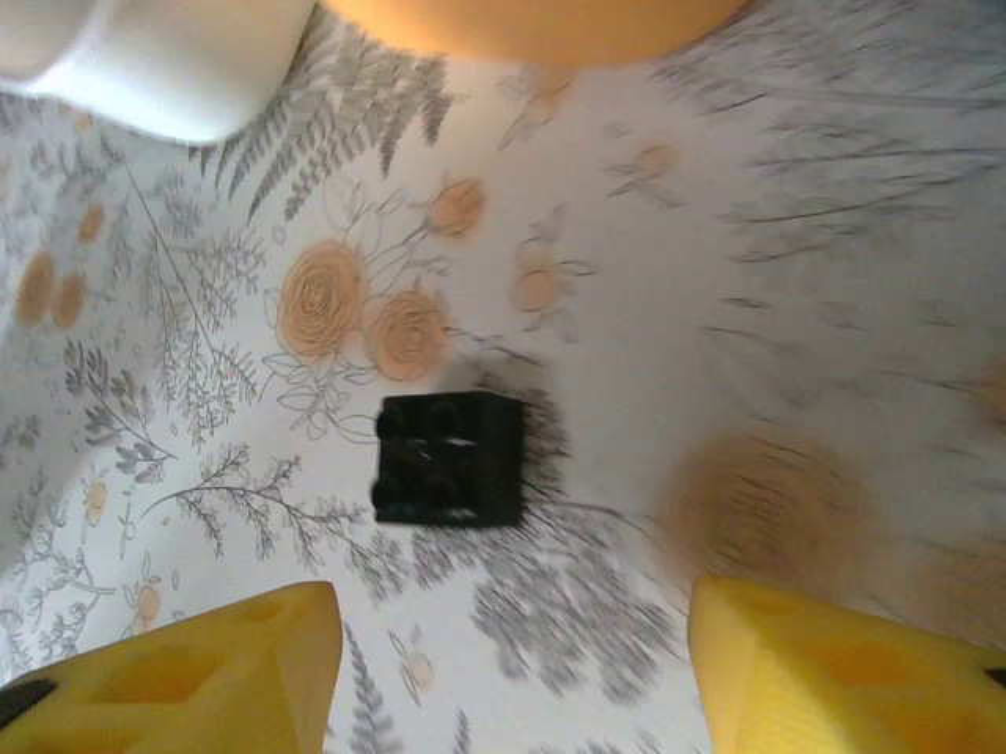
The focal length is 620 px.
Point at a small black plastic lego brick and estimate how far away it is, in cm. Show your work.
Location: (448, 456)
Endpoints: (379, 459), (524, 459)
Apparent size = 524 - 379 = 145 px
Actual size ≈ 3.5 cm
Depth = focal length * actual size / apparent size = 620 * 3.5 / 145 = 15.0 cm
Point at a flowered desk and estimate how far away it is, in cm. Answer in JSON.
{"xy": [755, 236], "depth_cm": 13.3}
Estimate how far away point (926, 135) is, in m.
0.119
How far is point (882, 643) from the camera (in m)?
0.070
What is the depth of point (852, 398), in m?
0.118
